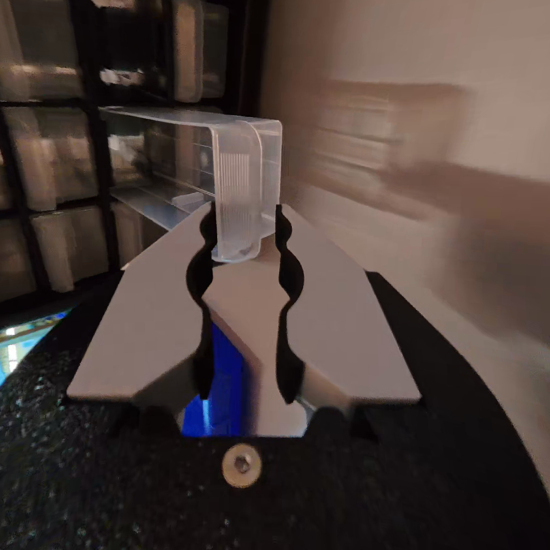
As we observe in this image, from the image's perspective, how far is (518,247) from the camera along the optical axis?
13.5 cm

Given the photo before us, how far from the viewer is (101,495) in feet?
0.158

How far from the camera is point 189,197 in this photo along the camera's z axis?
0.170 metres

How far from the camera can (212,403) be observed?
32.8 cm

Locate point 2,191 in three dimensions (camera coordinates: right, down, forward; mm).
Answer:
(-150, -47, 161)

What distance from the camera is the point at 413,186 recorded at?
15.8 centimetres

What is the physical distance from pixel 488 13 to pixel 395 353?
0.128 meters

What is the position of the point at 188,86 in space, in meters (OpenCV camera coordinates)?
(-0.054, -0.119, 0.186)

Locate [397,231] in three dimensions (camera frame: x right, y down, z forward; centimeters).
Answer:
(6.1, -2.4, 17.1)

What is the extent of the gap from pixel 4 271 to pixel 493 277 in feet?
0.835

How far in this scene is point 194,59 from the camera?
178 millimetres

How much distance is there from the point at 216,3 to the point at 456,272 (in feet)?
0.655

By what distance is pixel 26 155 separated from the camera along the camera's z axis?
0.510 ft

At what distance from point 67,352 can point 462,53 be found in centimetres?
16.7

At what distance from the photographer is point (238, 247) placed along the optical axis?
0.425 ft

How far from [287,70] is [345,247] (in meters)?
0.116

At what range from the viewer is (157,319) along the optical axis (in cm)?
7.9

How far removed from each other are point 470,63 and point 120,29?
172 mm
